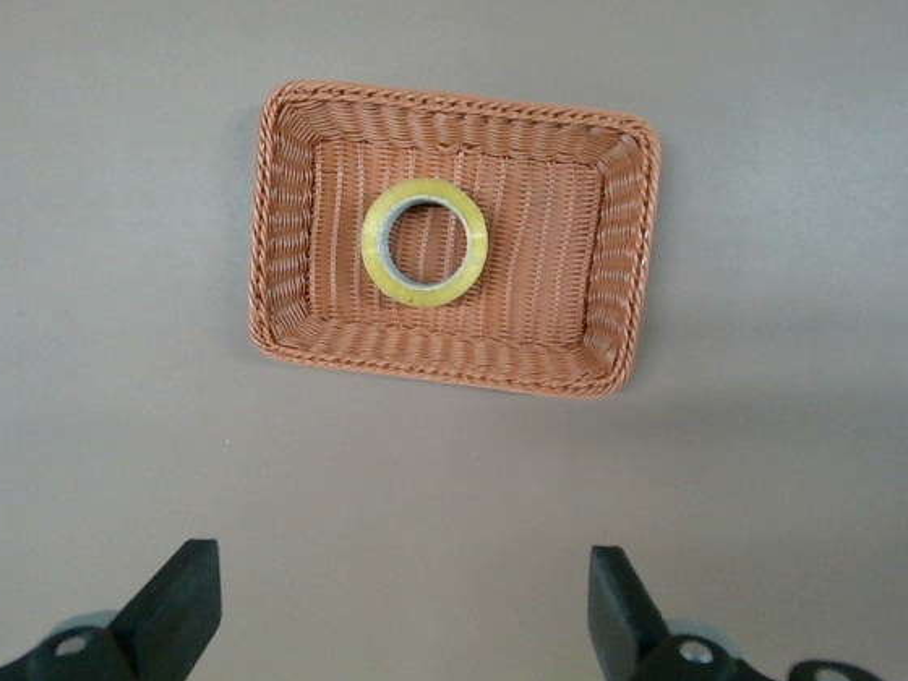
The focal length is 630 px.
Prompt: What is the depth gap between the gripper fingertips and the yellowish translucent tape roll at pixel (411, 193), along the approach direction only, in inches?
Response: 15.7 in

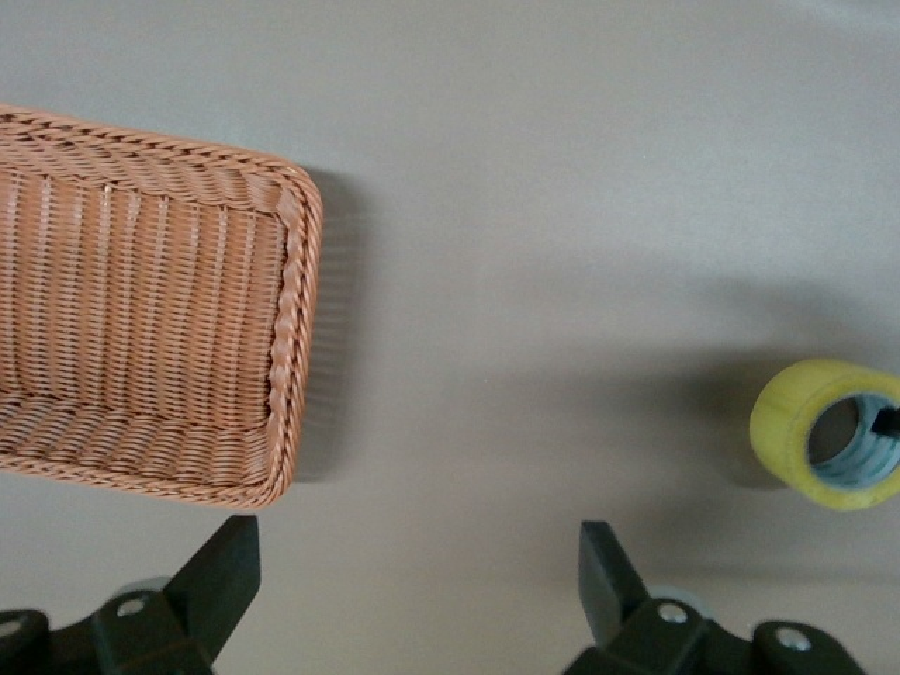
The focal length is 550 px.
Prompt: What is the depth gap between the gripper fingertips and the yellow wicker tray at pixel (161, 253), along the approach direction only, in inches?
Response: 10.0 in

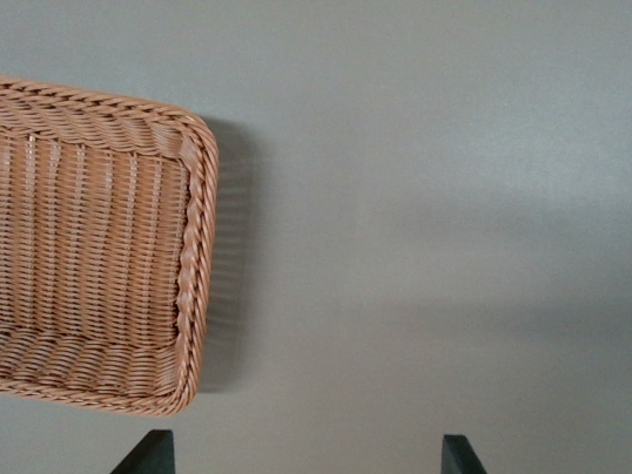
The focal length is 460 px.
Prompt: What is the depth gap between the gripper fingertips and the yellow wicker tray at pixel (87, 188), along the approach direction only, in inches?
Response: 9.3 in

